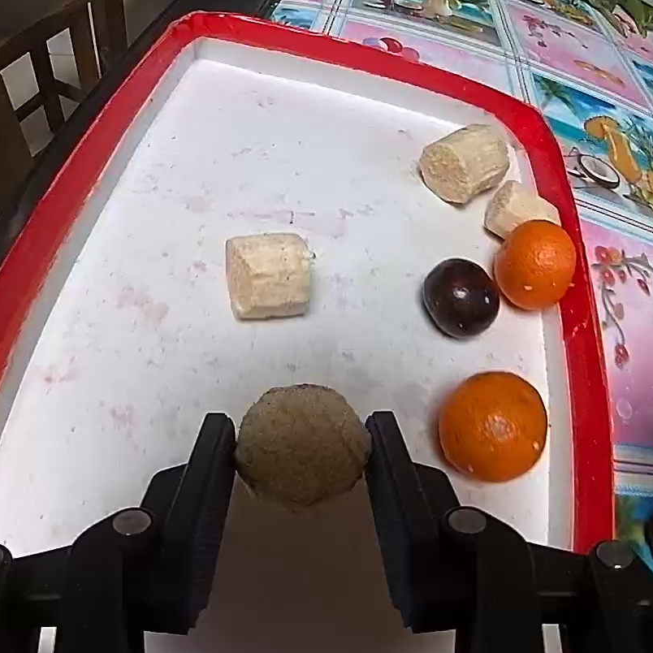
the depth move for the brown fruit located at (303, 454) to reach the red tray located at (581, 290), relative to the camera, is farther
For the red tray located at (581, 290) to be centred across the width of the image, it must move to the left.
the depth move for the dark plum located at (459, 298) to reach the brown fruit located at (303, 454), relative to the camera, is closer
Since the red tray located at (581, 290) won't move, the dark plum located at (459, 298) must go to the right in the image to meet it.
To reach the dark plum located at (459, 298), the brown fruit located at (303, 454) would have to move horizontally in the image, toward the right.
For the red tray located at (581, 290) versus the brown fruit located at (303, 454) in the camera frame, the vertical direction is up.
